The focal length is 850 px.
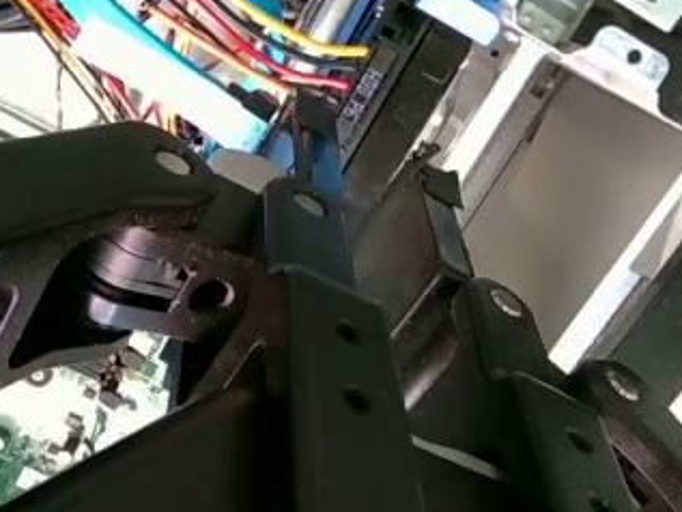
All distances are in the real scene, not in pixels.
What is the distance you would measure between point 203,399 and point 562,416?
0.043 meters

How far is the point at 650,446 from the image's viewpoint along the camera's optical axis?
0.370 feet

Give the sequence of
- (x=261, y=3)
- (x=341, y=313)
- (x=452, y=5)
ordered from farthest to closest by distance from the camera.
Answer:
(x=261, y=3) > (x=452, y=5) > (x=341, y=313)

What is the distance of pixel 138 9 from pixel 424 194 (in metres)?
0.067

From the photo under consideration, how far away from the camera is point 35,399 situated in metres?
0.363

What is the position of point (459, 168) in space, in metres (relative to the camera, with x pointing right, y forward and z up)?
(0.026, 0.190, 0.019)

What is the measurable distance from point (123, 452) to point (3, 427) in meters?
0.324

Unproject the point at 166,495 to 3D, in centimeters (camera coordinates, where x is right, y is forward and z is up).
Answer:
(-1.5, 7.2, -2.0)

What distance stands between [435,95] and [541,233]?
0.361 feet

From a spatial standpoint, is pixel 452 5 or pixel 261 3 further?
pixel 261 3

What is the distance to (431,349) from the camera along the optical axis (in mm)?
127

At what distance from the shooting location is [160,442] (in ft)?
0.254

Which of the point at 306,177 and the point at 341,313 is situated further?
the point at 306,177

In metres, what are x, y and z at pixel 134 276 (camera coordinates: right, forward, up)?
(-0.026, 0.106, -0.003)

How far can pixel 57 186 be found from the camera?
0.094m

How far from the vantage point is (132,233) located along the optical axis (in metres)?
0.102

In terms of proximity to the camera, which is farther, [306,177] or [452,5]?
[452,5]

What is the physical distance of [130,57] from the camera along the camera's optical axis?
159 mm

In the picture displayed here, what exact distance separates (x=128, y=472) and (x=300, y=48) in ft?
0.381

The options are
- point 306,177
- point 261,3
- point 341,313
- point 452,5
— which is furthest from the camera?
point 261,3

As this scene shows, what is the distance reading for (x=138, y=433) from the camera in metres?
0.078

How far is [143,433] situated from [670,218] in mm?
138

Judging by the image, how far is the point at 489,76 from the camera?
18.9cm
